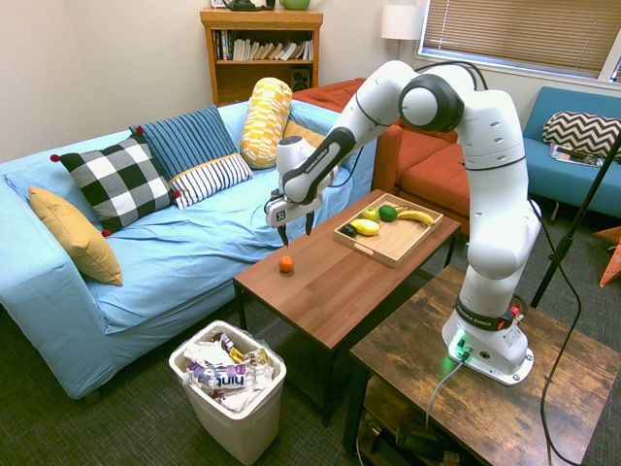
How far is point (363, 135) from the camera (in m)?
0.873
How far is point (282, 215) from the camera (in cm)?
115.6
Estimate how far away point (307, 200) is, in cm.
98.9
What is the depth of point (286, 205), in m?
1.147
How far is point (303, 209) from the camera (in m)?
1.197
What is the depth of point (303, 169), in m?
0.948
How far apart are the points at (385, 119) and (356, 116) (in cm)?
6.5
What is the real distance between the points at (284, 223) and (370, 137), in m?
0.420
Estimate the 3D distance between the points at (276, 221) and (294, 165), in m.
0.186
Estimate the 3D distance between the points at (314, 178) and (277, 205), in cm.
21.8
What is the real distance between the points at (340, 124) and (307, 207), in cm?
37.4
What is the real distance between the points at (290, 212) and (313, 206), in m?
0.089
